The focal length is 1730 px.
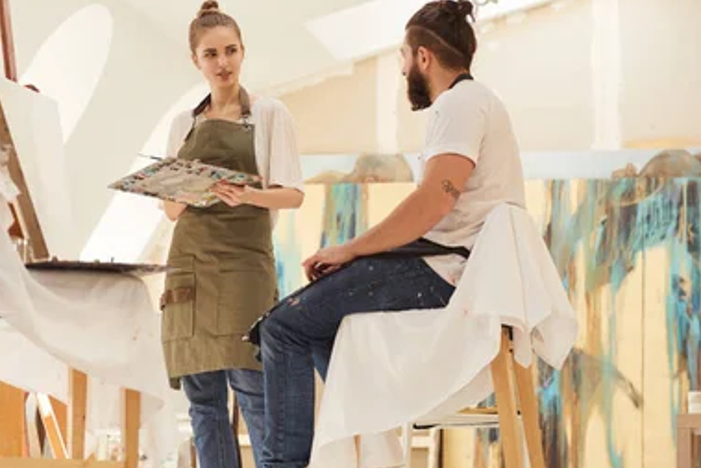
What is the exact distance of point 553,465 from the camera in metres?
8.92

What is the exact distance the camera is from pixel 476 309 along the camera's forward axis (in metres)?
3.76

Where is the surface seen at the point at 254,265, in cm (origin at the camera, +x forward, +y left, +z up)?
(445, 25, -8)

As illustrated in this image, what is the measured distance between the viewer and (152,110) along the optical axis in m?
8.21

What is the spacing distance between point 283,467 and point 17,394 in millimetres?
1317

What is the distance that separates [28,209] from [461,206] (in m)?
1.26

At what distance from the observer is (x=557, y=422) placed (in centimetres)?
896

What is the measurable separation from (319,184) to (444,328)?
223 inches

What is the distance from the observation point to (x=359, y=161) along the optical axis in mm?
9541

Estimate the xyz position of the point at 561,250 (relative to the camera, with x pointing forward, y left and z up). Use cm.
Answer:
(915, -111, -9)

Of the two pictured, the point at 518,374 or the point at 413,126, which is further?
the point at 413,126

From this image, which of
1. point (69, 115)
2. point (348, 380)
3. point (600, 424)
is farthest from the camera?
point (600, 424)

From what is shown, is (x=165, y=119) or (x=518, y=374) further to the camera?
(x=165, y=119)

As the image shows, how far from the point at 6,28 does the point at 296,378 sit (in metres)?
1.62

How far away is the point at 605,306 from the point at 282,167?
16.0 feet

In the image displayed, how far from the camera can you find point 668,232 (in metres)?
9.14

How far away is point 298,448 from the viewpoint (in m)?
3.90

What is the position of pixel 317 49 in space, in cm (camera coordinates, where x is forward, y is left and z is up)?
(926, 18, 99)

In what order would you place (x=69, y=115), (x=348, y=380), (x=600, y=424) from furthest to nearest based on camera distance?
(x=600, y=424) → (x=69, y=115) → (x=348, y=380)

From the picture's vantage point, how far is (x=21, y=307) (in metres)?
3.81

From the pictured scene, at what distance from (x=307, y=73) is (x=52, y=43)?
2.54m

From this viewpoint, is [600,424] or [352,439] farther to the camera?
[600,424]

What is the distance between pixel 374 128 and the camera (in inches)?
381
